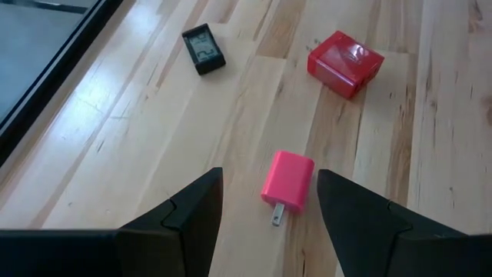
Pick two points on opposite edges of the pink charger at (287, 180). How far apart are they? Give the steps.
Actual span ≈ 5.6 cm
Edge pixels: (274, 225), (296, 154)
Span in the image = √((296 − 274)² + (225 − 154)²) = 74 px
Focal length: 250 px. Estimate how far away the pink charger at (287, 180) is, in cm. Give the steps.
Depth = focal length × actual span ÷ span in the image = 250 × 5.6 ÷ 74 = 18.9 cm
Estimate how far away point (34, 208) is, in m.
0.251
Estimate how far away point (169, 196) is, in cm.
23.4
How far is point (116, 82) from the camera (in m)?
0.310
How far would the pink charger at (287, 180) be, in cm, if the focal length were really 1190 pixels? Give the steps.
Depth = focal length × actual span ÷ span in the image = 1190 × 5.6 ÷ 74 = 90.1 cm
